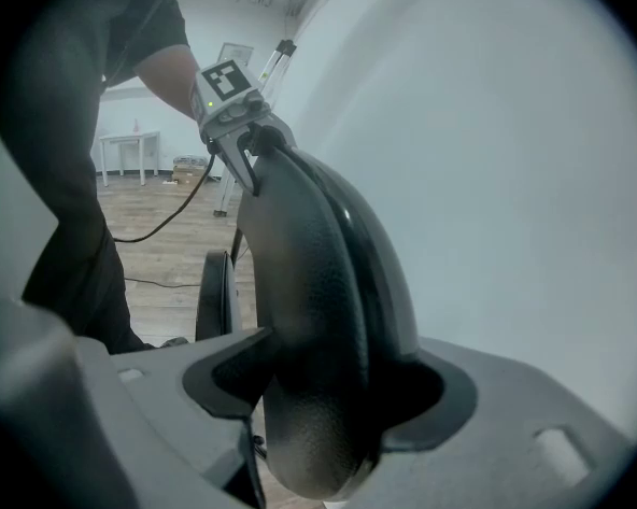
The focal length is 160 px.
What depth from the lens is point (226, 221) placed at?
1880 millimetres

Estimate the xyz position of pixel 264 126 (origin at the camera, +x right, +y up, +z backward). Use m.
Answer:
(-0.087, 0.199, -0.208)

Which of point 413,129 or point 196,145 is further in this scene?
point 196,145

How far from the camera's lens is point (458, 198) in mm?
138

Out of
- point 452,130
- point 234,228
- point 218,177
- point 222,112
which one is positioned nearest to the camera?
point 452,130

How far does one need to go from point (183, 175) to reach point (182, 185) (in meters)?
0.171

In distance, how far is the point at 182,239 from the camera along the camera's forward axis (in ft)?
4.823

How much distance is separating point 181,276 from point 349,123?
1.689 meters

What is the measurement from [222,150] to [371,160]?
0.242 m

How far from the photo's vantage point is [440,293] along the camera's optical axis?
160 millimetres

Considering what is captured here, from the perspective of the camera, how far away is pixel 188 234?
1548mm

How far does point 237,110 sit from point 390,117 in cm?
24.0

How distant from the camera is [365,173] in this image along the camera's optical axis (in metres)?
0.267

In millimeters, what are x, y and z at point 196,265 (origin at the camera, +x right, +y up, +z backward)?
(-1179, -111, -1372)

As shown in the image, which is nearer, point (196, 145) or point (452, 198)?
point (452, 198)

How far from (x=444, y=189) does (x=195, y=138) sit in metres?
3.519

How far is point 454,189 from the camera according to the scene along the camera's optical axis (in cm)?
14.1

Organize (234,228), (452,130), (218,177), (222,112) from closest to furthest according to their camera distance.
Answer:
(452,130) → (222,112) → (234,228) → (218,177)

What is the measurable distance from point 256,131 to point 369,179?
204 millimetres

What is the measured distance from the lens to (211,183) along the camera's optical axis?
2350mm

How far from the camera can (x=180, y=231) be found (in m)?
1.519

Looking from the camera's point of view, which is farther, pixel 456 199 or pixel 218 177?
pixel 218 177

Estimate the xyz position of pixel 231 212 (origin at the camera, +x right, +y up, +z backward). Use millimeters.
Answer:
(-1164, 555, -2004)
